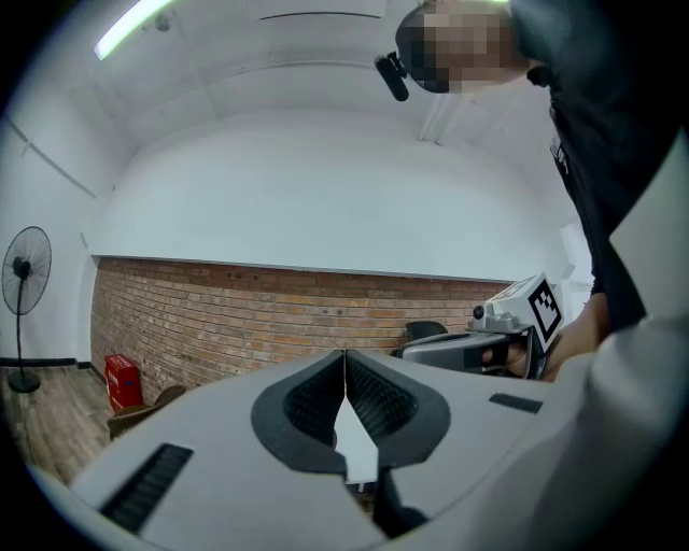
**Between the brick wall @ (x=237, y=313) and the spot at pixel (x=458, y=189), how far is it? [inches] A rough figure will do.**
74 inches

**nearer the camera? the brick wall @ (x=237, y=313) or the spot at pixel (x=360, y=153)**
The brick wall @ (x=237, y=313)

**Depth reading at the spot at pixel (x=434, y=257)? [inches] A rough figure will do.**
36 inches

